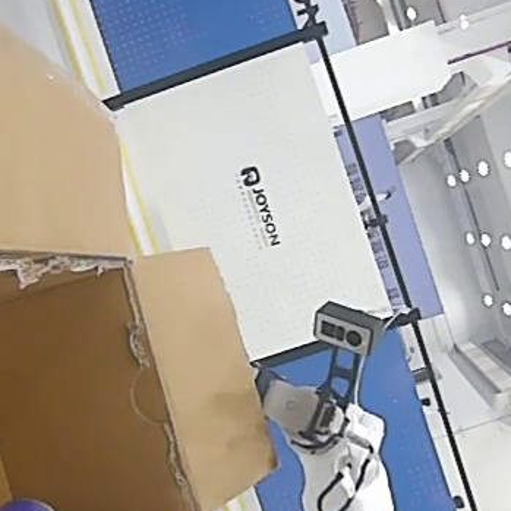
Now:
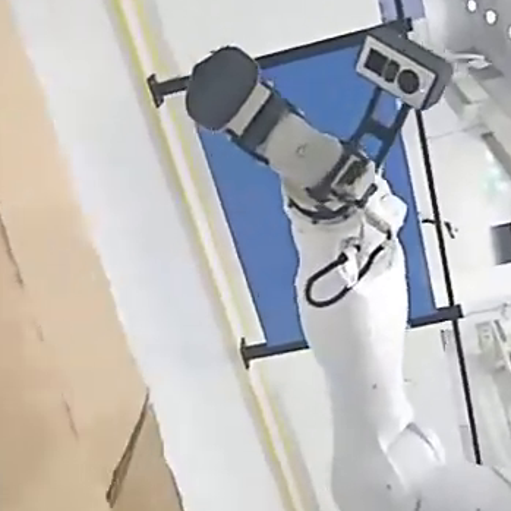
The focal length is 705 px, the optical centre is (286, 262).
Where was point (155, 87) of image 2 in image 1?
hidden
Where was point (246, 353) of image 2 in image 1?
out of view
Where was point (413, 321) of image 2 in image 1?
out of view
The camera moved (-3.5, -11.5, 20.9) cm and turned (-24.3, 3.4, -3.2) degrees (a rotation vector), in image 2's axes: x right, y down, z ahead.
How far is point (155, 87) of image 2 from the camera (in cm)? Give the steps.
Same point in image 1: hidden, so can't triangulate
Estimated depth ≈ 308.8 cm
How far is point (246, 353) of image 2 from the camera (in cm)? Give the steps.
Same point in image 1: out of view, so can't triangulate
Estimated depth ≈ 364.5 cm
